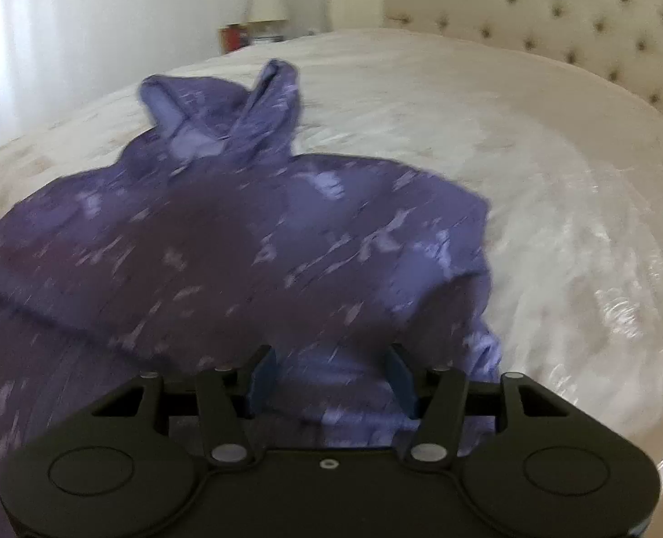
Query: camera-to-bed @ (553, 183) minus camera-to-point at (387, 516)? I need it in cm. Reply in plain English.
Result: Taking the point at (387, 516) as the reference, the bed @ (553, 183) is farther away by 24.1 centimeters.
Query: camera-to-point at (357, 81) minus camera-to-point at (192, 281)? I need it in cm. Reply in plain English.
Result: Taking the point at (192, 281) as the reference, the point at (357, 81) is farther away by 36.0 centimeters.
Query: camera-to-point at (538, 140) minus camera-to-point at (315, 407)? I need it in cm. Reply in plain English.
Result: Taking the point at (315, 407) as the reference, the point at (538, 140) is farther away by 24.0 centimeters.
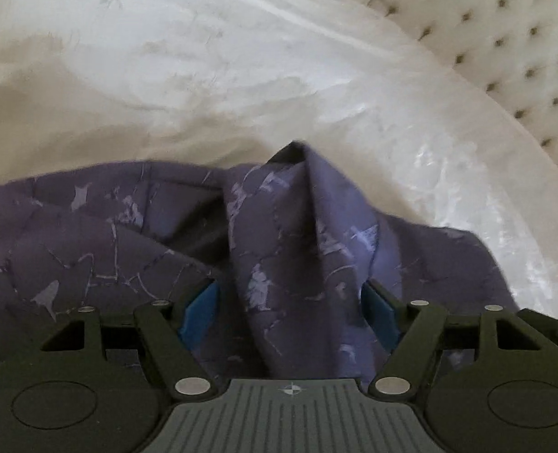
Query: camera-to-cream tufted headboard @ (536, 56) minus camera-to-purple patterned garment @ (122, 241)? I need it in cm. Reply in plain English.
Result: Taking the purple patterned garment @ (122, 241) as the reference, the cream tufted headboard @ (536, 56) is farther away by 71.1 centimeters.
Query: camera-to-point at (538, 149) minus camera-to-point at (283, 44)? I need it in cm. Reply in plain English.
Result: Taking the point at (283, 44) as the reference, the point at (538, 149) is farther away by 43.2 centimeters.
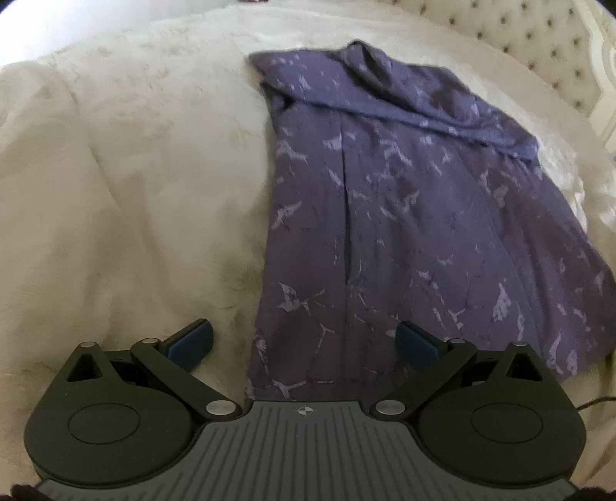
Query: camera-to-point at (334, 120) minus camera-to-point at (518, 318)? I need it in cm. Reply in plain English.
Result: Taking the point at (518, 318) as the reference, the point at (334, 120) is farther away by 9.2 centimeters.
